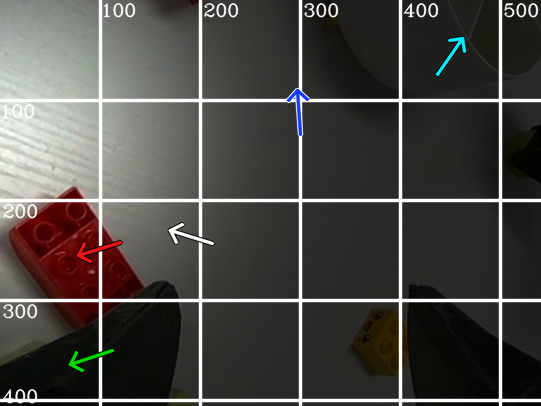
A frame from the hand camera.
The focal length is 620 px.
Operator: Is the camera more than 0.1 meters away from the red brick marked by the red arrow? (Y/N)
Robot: Y
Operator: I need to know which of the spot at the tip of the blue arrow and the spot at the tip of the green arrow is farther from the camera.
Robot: the spot at the tip of the blue arrow
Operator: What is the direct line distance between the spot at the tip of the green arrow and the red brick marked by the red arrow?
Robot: approximately 0.176 meters
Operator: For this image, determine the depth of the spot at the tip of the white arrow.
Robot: approximately 0.316 meters
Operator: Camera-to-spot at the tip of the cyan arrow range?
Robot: approximately 0.335 meters
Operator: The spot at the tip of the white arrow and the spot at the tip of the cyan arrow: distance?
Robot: approximately 0.188 meters
